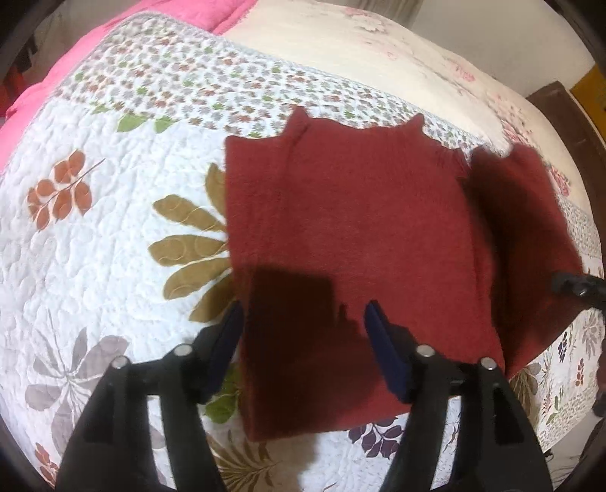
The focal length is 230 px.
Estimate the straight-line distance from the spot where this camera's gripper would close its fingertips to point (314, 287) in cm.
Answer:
4.2

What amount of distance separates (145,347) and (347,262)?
176 millimetres

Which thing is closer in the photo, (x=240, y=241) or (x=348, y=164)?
(x=240, y=241)

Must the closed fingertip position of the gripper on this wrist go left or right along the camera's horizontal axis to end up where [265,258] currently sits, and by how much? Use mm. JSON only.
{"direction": "left", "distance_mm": 28}

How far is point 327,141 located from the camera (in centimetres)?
20.6

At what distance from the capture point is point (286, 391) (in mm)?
139

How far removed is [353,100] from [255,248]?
232 millimetres

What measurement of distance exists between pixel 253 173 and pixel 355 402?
0.20m

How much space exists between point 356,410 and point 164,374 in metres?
0.15

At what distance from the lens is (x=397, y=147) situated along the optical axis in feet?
0.74

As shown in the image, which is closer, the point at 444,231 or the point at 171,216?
the point at 171,216

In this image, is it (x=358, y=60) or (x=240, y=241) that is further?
(x=358, y=60)

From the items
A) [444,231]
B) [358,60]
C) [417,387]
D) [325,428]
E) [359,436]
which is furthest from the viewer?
[358,60]

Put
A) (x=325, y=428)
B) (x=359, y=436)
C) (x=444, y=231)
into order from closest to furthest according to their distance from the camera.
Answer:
(x=325, y=428)
(x=359, y=436)
(x=444, y=231)

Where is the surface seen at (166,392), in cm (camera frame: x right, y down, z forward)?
(-4.2, 4.3, 5.2)

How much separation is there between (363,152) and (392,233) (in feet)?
0.28

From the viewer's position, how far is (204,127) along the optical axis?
19.2 centimetres

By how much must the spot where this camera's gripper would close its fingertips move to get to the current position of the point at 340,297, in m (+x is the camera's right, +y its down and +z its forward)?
(0.028, 0.002, 0.046)

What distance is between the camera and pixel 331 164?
20.1cm

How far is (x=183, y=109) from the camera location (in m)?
0.19

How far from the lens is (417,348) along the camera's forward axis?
0.08 meters

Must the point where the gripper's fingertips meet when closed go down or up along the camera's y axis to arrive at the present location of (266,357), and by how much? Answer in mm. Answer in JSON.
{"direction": "down", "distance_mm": 38}

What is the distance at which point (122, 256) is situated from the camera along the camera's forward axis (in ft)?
0.48

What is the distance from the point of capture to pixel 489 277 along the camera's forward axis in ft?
0.74

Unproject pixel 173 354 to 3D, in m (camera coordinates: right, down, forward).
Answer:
(-0.049, 0.040, 0.071)

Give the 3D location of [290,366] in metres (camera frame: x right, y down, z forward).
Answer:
(-0.010, 0.081, 0.147)

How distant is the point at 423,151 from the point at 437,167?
28mm
